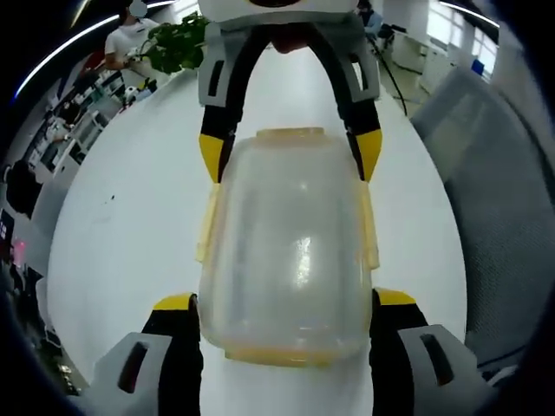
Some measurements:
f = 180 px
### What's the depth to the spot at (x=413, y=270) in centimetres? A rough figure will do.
The spot at (x=413, y=270) sits about 15 cm away.

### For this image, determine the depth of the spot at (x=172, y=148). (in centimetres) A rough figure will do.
Maybe 29 cm.

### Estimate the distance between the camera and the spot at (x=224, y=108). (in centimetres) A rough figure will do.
11 cm, roughly.

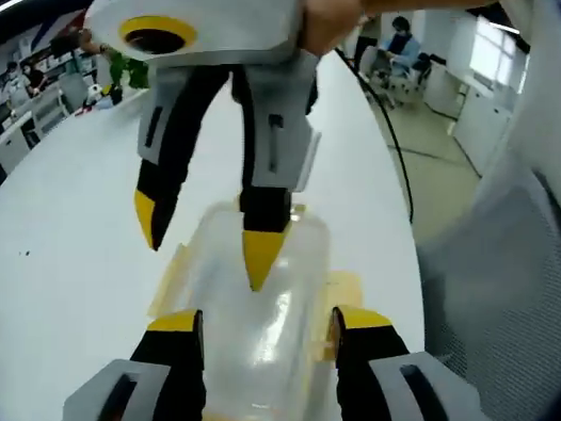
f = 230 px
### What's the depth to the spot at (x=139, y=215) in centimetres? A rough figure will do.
The spot at (x=139, y=215) sits about 13 cm away.

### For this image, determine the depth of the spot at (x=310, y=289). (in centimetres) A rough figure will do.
Maybe 22 cm.

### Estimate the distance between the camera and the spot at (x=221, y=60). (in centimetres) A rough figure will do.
8 cm, roughly.

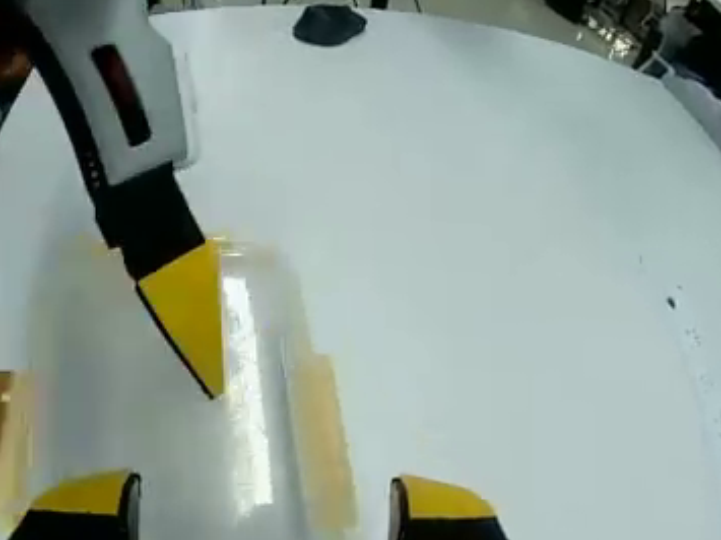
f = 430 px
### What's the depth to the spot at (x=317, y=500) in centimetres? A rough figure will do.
The spot at (x=317, y=500) sits about 19 cm away.

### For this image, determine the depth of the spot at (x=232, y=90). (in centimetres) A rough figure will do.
Maybe 35 cm.

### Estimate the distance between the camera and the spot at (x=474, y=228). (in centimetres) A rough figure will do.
31 cm, roughly.

